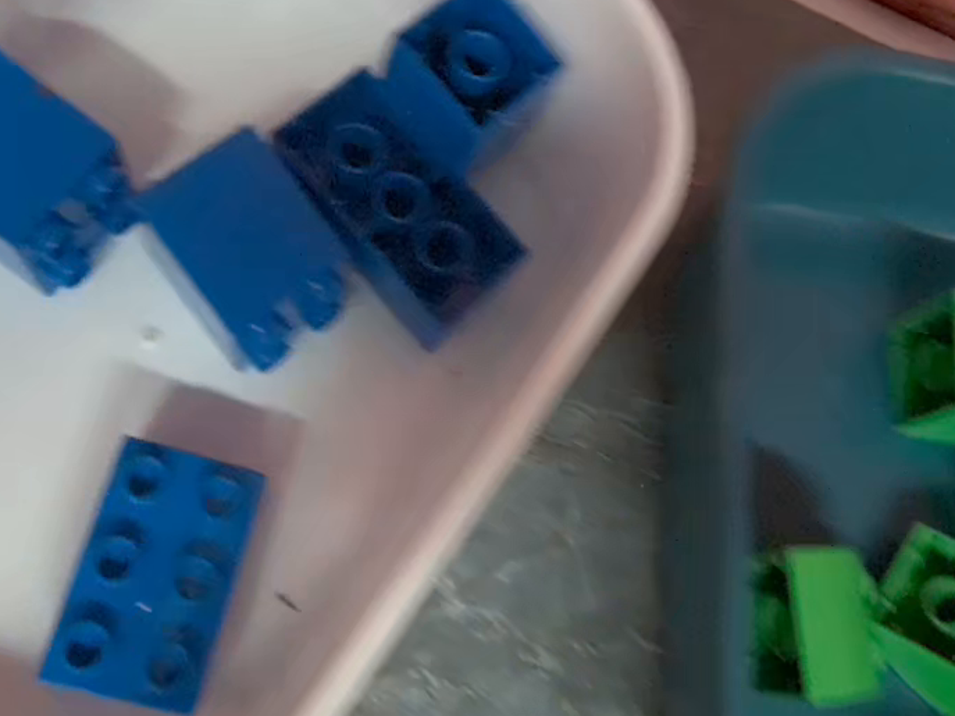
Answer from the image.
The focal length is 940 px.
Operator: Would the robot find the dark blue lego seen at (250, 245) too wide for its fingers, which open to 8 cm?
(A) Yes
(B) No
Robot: B
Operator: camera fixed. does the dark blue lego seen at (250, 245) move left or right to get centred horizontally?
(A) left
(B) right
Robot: B
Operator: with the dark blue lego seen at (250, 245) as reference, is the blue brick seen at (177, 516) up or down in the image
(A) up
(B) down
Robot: B
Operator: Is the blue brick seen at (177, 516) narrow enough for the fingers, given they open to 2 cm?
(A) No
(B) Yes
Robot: A
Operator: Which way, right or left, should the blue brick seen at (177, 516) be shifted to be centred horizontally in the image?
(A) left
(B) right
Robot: B
